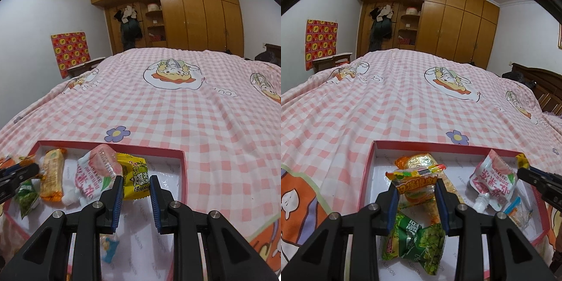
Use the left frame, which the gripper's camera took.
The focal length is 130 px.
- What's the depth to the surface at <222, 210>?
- 5 inches
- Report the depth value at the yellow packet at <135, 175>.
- 4 inches
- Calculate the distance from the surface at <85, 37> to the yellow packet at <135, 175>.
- 113 inches
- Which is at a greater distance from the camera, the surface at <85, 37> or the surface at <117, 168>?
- The surface at <85, 37>
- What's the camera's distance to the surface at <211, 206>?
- 5 inches
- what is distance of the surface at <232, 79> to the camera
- 18 inches
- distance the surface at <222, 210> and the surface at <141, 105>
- 12 inches
